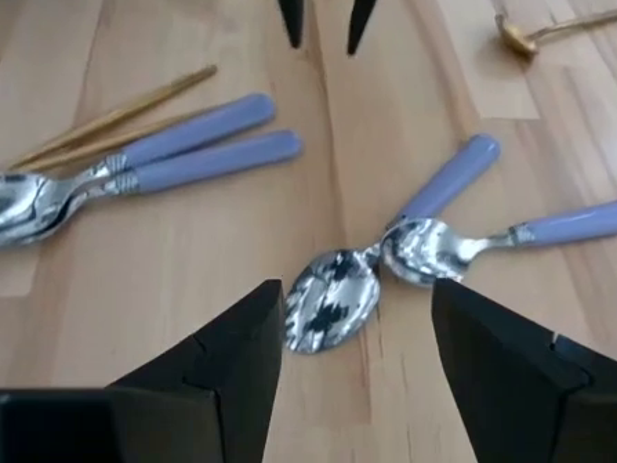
Q: If the image is given a quarter turn clockwise, would the lavender handle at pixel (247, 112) end up above or below the gold spoon at pixel (521, 42)?
A: Above.
Q: If each object's y is its pixel distance from the top edge of the image, which is nearer zero, the lavender handle or the lavender-handled silver spoon at pixel (428, 254)?
A: The lavender handle.
Q: If the photo were rotated 90 degrees clockwise, would the lavender-handled silver spoon at pixel (428, 254) appear above or below the gold spoon at pixel (521, 42)?
A: Above.
Q: After trading the spots of the lavender-handled silver spoon at pixel (428, 254) and the lavender handle, which way would the lavender-handled silver spoon at pixel (428, 254) have moved in the picture, left or right?
A: Left.
